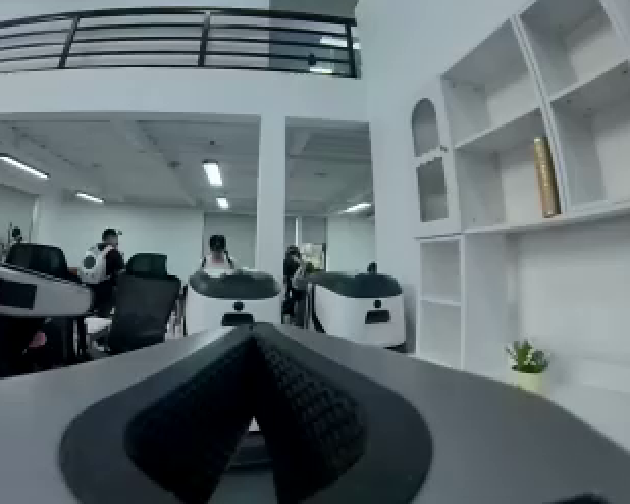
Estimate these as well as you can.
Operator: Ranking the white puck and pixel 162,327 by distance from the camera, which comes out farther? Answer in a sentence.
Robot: I can't tell, because I don't see any white puck.
Operator: How far away from the viewer does the book sit in m? Answer in a sentence.
Robot: That's 0.78 meters.
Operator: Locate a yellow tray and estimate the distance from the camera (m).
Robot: The camera can't see the yellow tray from here.
